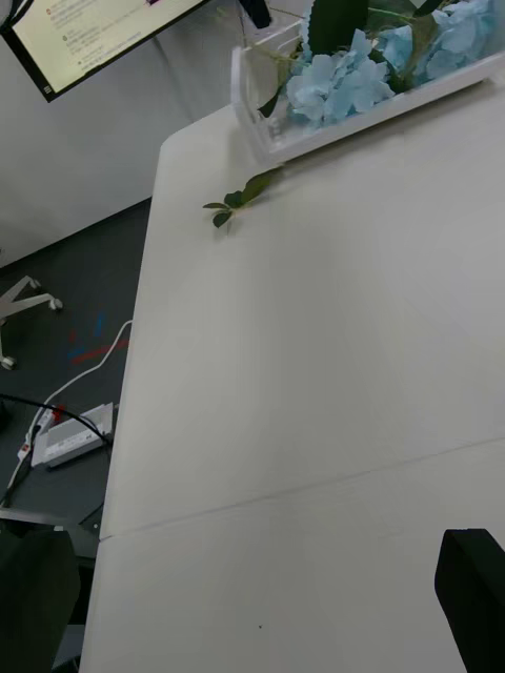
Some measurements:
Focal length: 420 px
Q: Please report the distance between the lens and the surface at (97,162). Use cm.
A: About 226.2 centimetres.
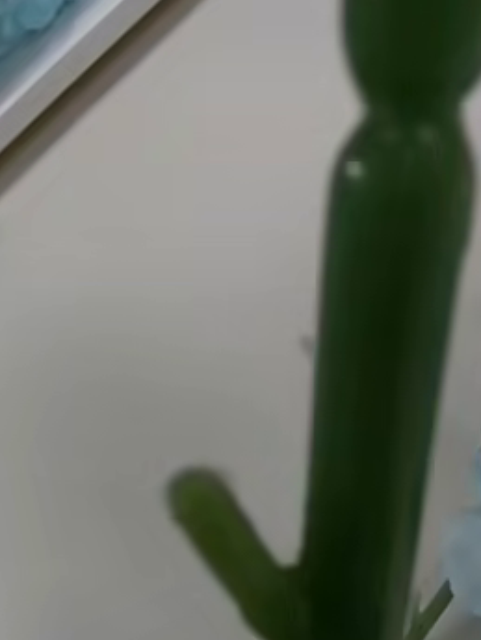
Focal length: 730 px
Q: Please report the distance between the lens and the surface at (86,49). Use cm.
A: About 58.6 centimetres.
